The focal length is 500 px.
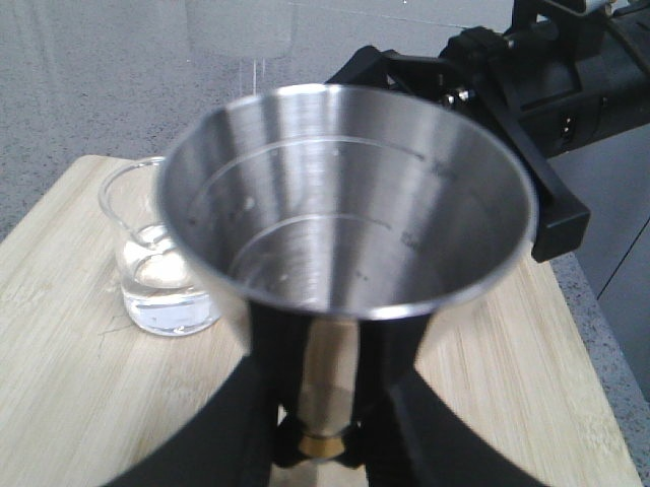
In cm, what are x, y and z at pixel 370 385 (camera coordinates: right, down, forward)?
(0.7, 2.4, 7.4)

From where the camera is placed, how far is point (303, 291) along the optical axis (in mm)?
118

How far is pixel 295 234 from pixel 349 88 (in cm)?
3.4

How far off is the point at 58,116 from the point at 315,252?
340 mm

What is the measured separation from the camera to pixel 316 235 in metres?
0.113

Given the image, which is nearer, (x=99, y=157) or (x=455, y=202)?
(x=455, y=202)

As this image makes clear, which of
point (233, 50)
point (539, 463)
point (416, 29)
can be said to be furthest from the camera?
point (416, 29)

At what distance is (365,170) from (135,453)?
135mm

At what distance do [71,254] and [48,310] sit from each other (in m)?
0.036

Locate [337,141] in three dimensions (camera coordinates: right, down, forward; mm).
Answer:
(2, -17, 102)

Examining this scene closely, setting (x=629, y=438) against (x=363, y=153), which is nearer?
(x=363, y=153)

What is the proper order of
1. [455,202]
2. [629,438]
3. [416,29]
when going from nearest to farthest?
[455,202], [629,438], [416,29]

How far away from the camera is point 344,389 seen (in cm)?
7.4

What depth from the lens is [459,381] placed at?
0.709ft

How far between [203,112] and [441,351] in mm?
280

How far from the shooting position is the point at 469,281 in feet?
0.291

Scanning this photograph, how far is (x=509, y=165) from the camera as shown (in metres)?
0.081

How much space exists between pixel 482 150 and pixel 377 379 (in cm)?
4.3

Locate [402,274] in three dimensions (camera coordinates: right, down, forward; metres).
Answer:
(0.017, 0.011, 0.109)

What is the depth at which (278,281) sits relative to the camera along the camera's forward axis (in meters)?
0.114

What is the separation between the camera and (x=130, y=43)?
50.9 cm

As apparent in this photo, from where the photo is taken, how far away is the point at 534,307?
25.7 centimetres

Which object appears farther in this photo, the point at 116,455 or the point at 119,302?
the point at 119,302
